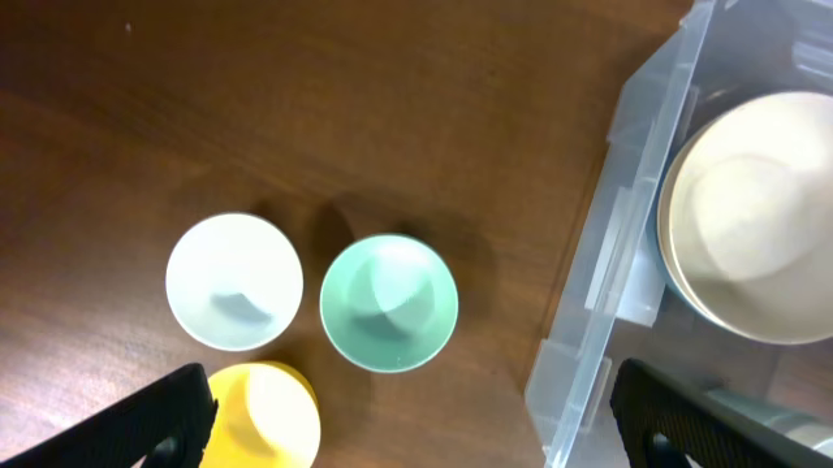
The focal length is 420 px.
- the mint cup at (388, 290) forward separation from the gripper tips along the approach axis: 277 millimetres
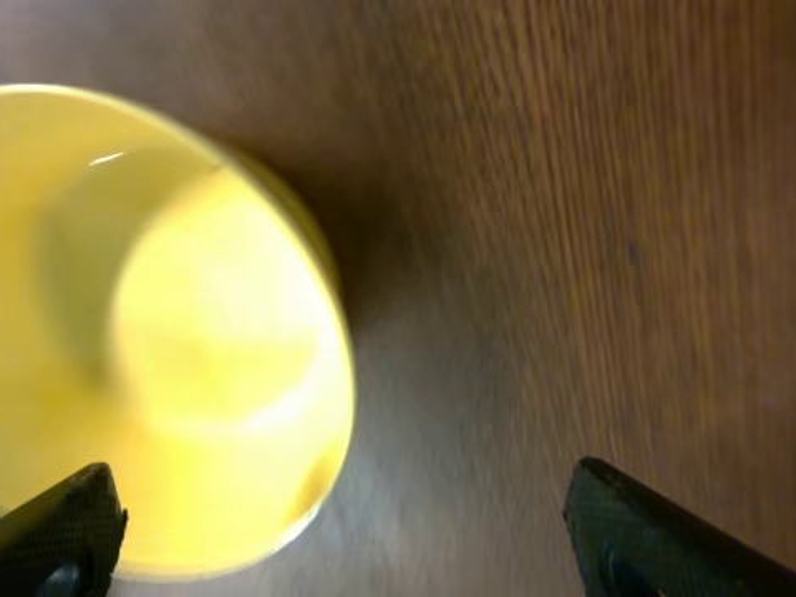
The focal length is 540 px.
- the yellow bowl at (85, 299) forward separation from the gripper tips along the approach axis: 71 millimetres
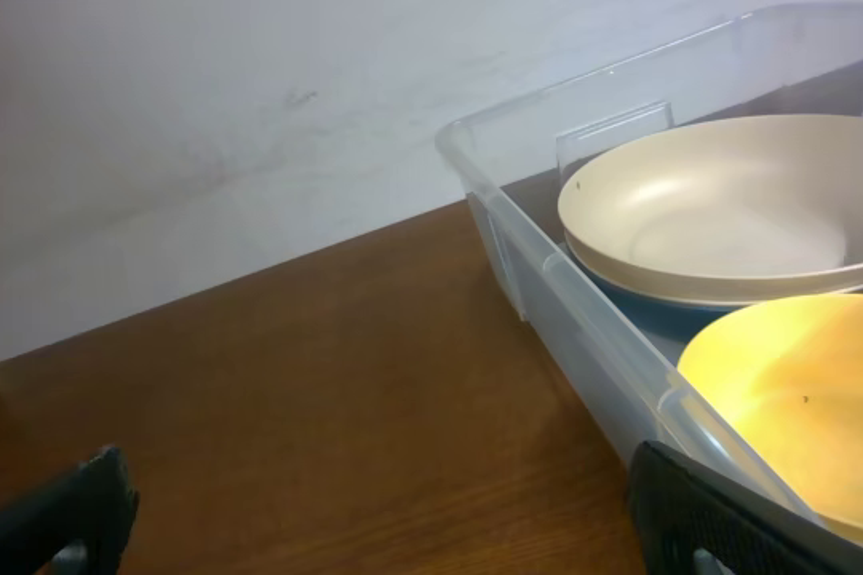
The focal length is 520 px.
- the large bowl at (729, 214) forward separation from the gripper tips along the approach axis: 285 millimetres
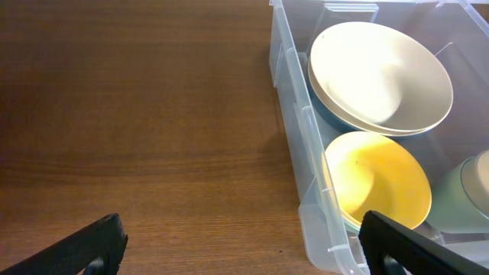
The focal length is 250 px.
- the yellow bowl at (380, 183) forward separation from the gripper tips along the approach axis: 194 millimetres
